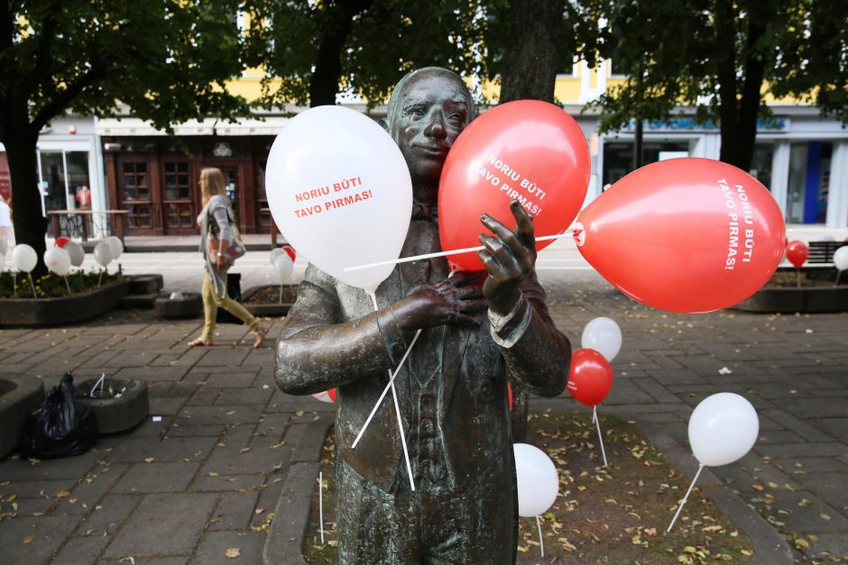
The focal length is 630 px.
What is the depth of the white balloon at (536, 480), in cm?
300.0
